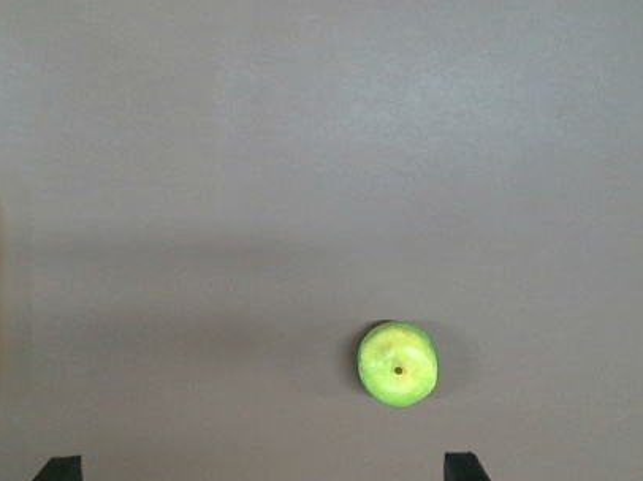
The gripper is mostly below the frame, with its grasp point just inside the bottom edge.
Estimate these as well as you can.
Operator: Which way, and how far, should the hand shift sideways to be centered on the green apple @ 398,363, in inches? No need to be exact. Positive means left.
Robot: -4
Operator: how far ahead along the gripper direction is the green apple @ 398,363
Give it in inches. No need to be exact.
Robot: 16
